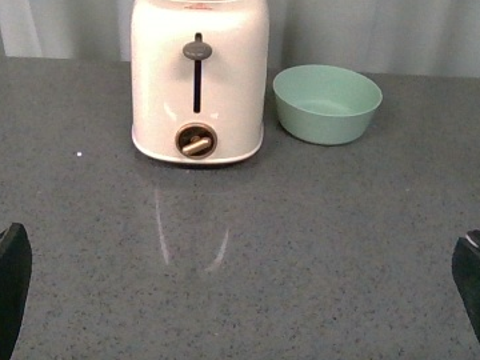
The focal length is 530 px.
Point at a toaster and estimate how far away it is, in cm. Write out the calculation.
Location: (200, 46)
Edges: (131, 59), (266, 59)
Apparent size = 266 - 131 = 135 px
Real size ≈ 12.2 cm
Distance from the camera = focal length * real size / apparent size = 530 * 12.2 / 135 = 47.9 cm
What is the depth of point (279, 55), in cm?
76.1
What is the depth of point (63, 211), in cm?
48.4
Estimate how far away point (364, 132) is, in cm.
60.7
